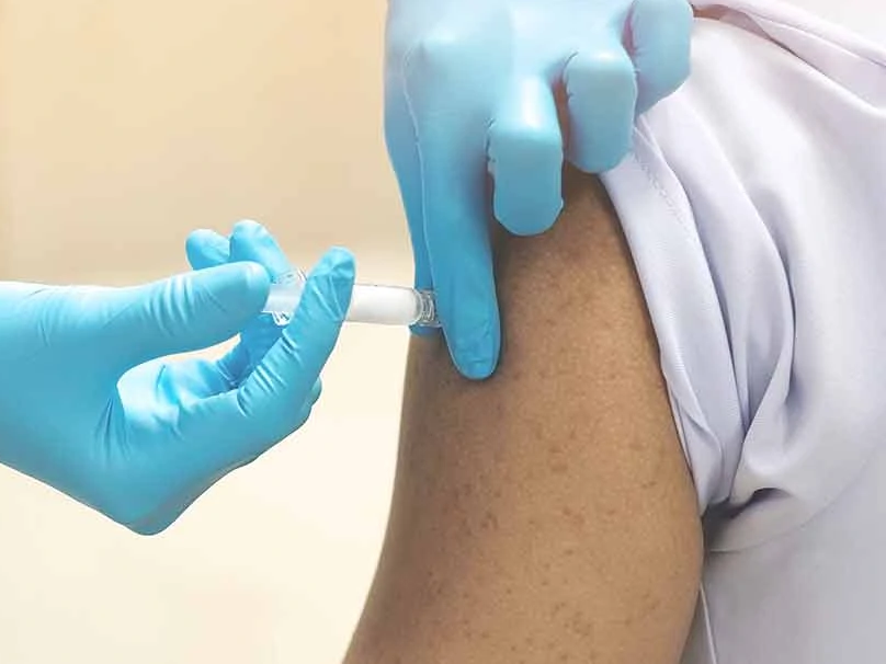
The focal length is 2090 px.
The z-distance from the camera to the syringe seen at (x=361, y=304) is 23.6 inches.
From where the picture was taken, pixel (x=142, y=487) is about 24.6 inches away.
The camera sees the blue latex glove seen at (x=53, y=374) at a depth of 24.3 inches.
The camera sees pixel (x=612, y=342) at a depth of 22.4 inches.
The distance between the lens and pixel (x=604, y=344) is 22.4 inches.
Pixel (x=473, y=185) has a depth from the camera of 23.4 inches.
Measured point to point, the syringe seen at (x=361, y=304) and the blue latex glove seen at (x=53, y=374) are 3.7 inches apart.
